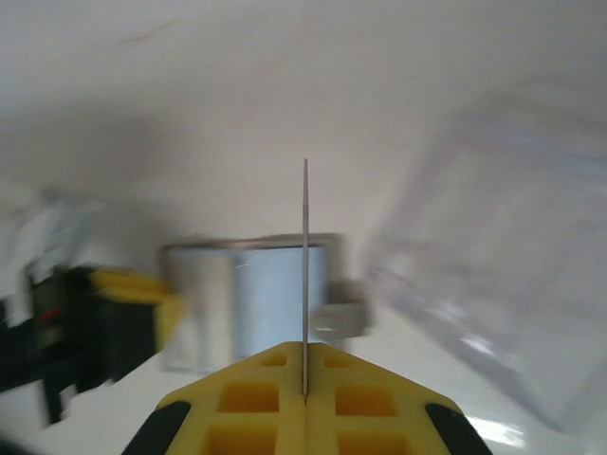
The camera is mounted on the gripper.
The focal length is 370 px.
Point (572,157) has a depth from the camera of 19.8 centimeters.
In this photo, of point (358,165) and point (539,318), the one closer to the camera is point (539,318).
Of point (563,382) and point (125,392), the one nearer the lens is point (563,382).
The distance between the lens and point (317,245) is 25.8 centimeters.
From the viewpoint of this photo, point (431,97) is 22.7 centimeters away.
As the crow flies, point (125,392) to point (539,318) is 33.4 centimeters.
